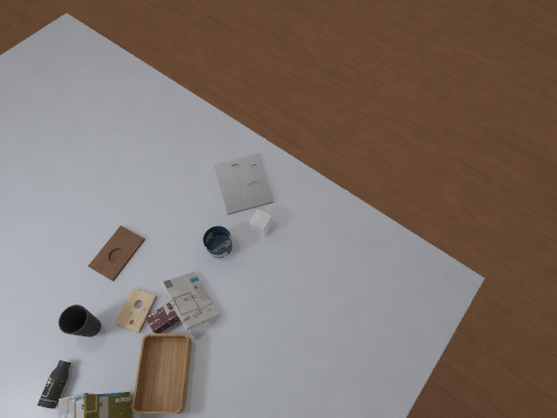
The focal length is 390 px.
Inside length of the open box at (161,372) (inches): 6.8 inches
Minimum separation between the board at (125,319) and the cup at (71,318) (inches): 1.5 inches
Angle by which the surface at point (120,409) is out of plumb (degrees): 26 degrees
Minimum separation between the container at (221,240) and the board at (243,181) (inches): 2.7 inches
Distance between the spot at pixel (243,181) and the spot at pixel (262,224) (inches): 7.6 inches
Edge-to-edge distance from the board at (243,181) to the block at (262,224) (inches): 1.2 inches
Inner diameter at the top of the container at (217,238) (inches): 3.1 inches
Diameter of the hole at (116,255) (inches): 1.8 inches
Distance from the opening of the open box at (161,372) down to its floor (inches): 1.5 inches
